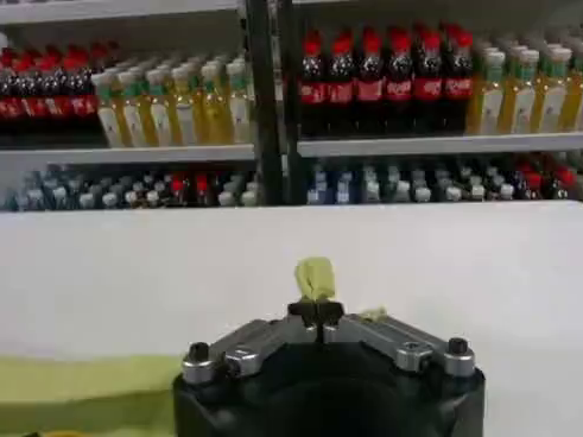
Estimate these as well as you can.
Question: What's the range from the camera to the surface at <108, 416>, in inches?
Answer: It's 11.0 in away.

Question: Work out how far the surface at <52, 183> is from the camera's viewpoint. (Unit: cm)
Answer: Depth: 125.8 cm.

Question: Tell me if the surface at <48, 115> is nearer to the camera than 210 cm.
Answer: yep

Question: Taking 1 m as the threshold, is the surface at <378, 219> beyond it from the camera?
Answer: nope

